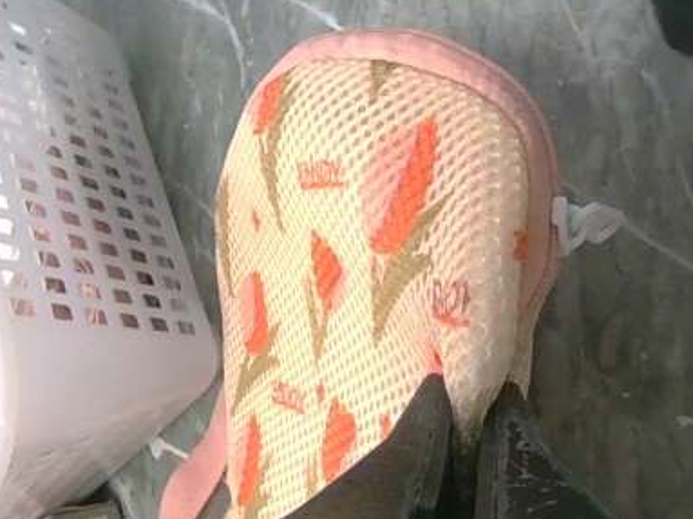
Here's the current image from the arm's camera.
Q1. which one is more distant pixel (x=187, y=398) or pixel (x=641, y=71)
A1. Looks like pixel (x=187, y=398).

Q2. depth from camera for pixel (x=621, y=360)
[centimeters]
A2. Roughly 21.0 centimeters.

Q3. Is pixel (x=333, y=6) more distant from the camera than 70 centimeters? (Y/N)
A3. N

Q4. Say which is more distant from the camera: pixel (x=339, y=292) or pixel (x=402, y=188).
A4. Farther: pixel (x=339, y=292)

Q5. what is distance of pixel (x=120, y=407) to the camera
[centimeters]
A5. About 29.8 centimeters from the camera.

